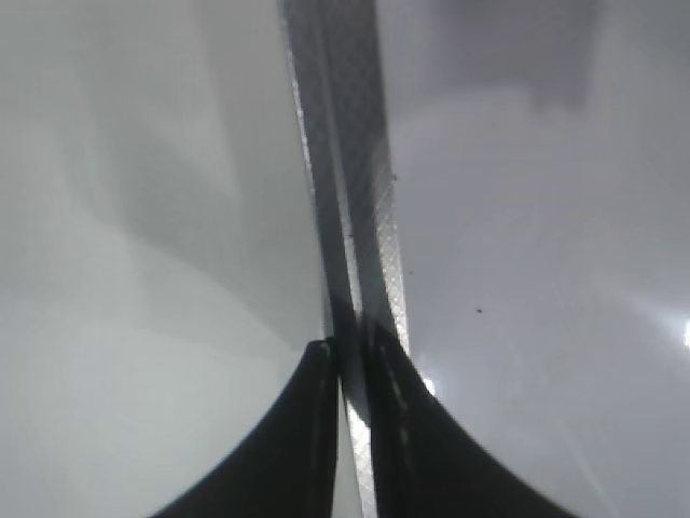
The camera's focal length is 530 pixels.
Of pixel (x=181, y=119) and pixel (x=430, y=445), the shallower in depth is pixel (x=430, y=445).
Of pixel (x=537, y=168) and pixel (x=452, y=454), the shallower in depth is pixel (x=452, y=454).
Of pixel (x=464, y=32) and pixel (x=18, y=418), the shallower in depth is pixel (x=464, y=32).
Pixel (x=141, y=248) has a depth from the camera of 15 cm.
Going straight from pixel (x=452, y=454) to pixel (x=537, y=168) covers 10 cm.
